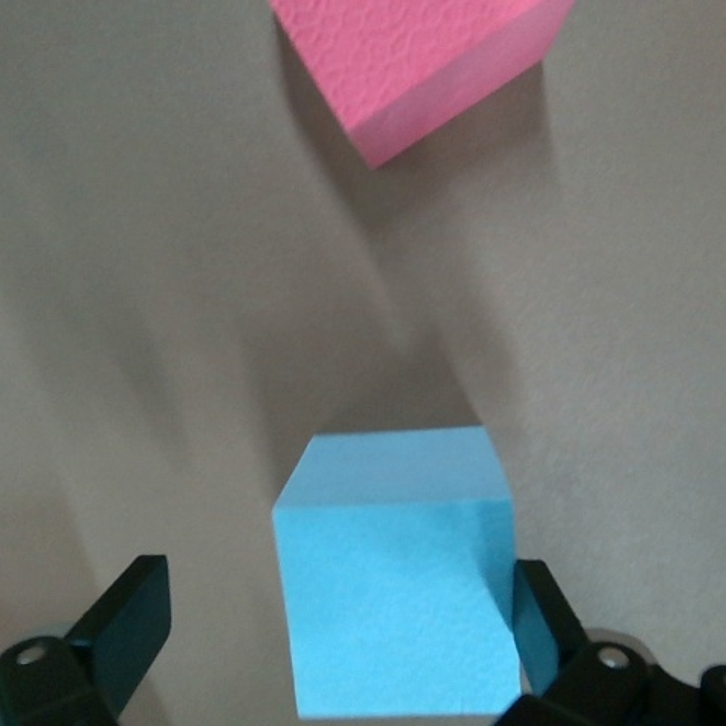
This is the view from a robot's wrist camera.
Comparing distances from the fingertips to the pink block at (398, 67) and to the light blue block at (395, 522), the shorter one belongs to the light blue block.
